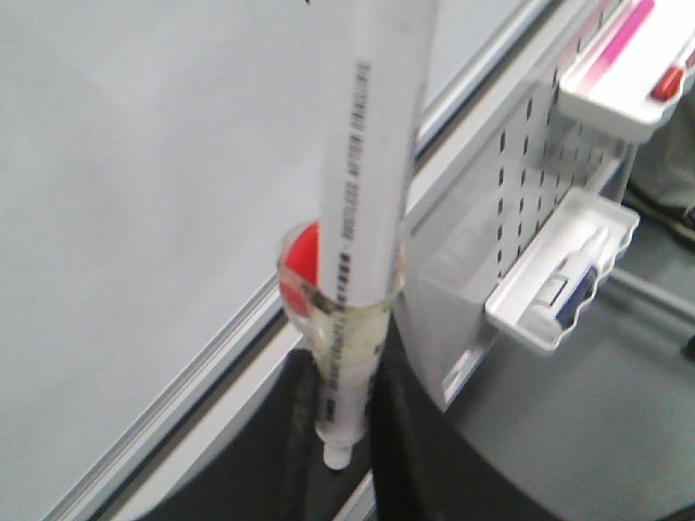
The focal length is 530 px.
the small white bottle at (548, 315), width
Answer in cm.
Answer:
4.6 centimeters.
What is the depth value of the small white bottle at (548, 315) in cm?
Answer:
56.3 centimeters.
